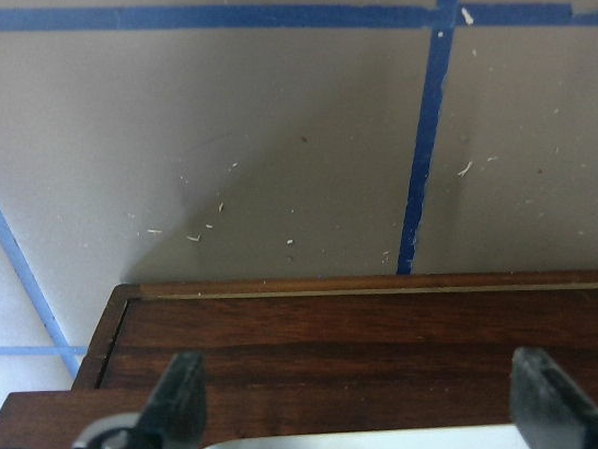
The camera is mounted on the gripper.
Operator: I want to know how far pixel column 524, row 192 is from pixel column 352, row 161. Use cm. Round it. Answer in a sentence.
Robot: The segment joining pixel column 524, row 192 and pixel column 352, row 161 has a length of 10 cm.
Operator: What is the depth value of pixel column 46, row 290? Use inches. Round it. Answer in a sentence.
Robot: Seen from the camera, pixel column 46, row 290 lies at a depth of 13 in.
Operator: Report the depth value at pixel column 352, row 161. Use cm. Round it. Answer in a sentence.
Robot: In this image, the depth of pixel column 352, row 161 is roughly 27 cm.
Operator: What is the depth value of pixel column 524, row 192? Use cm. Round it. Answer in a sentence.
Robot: Seen from the camera, pixel column 524, row 192 lies at a depth of 28 cm.
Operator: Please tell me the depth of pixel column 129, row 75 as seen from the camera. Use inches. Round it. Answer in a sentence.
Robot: From where the picture was taken, pixel column 129, row 75 is about 10 in away.
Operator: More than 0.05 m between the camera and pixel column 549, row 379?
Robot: Yes.
